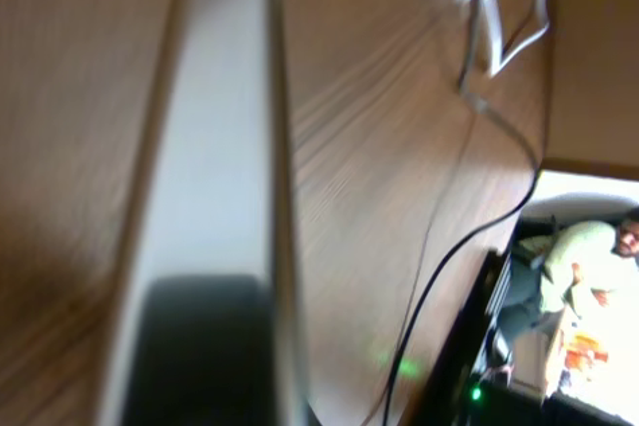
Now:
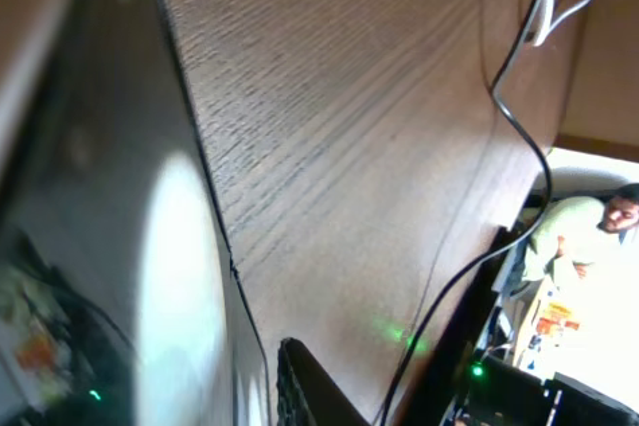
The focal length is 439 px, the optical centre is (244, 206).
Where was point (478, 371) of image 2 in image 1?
[476, 395]
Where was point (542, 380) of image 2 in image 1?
[542, 401]
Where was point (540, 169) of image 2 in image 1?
[528, 189]
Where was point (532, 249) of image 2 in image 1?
[546, 278]
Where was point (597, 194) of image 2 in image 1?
[606, 218]
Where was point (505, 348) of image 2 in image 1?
[506, 371]
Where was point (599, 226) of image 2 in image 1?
[613, 251]
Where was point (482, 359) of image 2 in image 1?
[479, 382]
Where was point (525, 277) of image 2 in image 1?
[544, 307]
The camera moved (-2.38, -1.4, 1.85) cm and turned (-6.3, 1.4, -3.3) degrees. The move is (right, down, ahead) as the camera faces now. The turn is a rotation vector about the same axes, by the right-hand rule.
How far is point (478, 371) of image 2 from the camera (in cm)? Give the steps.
Match in image 1: (476, 395)
Lens distortion: small
Corrected for the turn = (476, 395) rotated by (6.3, -1.4, 3.3) degrees = (444, 350)
Parallax in x = 444 - 478 = -34 px
Pixels from centre = 444 - 244 = 200 px
Depth = (focal length * move right - pixels from centre * move ahead) / parallax = (439 * (-2.38) - 200 * 1.85) / (-34) = (-1044.82 - 370) / (-34) = -1414.82 / (-34) = 41.6 cm
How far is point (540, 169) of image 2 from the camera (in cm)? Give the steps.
Match in image 1: (528, 189)
Lens distortion: small
Corrected for the turn = (528, 189) rotated by (6.3, -1.4, 3.3) degrees = (517, 157)
Parallax in x = 517 - 540 = -23 px
Pixels from centre = 517 - 244 = 273 px
Depth = (focal length * move right - pixels from centre * move ahead) / parallax = (439 * (-2.38) - 273 * 1.85) / (-23) = (-1044.82 - 505.05) / (-23) = -1549.87 / (-23) = 67.4 cm
